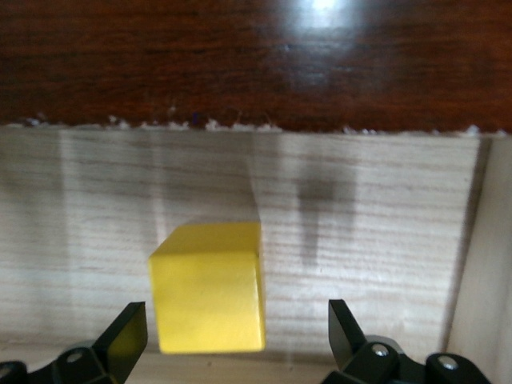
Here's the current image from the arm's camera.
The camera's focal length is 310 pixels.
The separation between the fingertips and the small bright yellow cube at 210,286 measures 43 mm.
